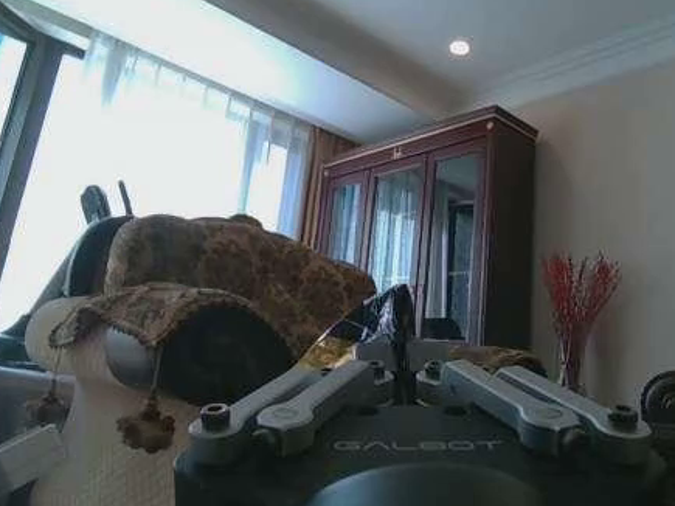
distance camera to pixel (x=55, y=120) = 363.1 centimeters
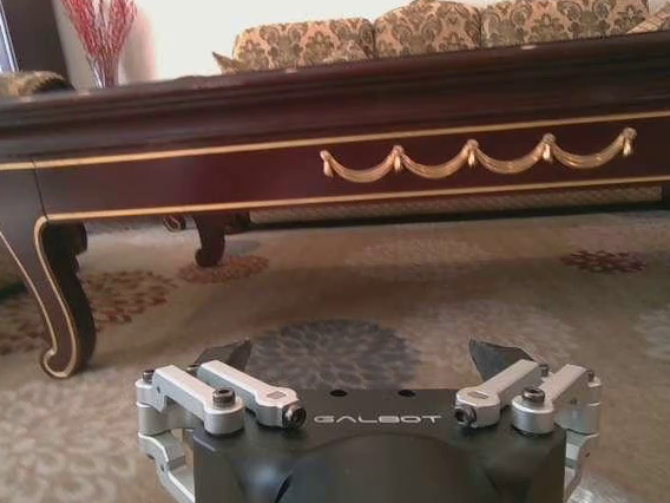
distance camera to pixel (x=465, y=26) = 224.6 centimeters
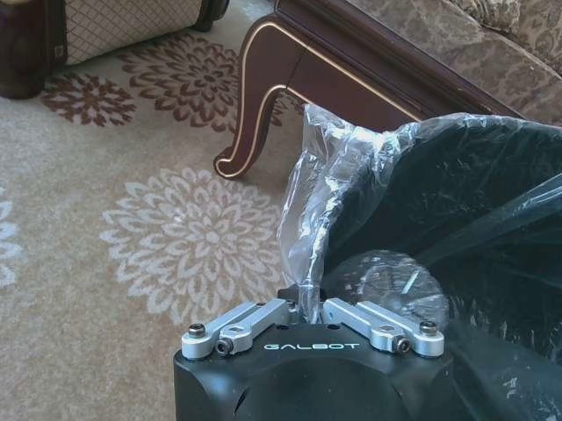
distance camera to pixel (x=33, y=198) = 67.3 centimeters
